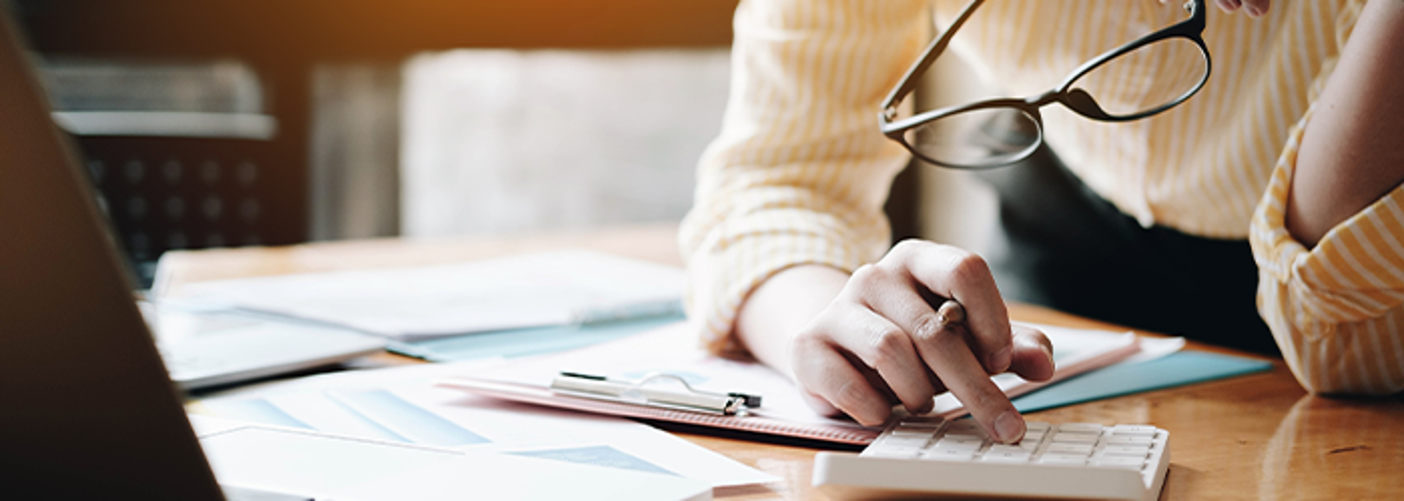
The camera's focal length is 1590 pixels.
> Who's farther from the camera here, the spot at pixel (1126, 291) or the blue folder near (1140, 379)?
spot at pixel (1126, 291)
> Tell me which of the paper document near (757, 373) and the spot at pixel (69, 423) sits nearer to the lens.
spot at pixel (69, 423)
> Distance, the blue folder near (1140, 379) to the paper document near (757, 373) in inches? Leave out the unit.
5.9
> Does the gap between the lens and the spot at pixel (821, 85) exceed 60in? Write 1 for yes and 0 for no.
0
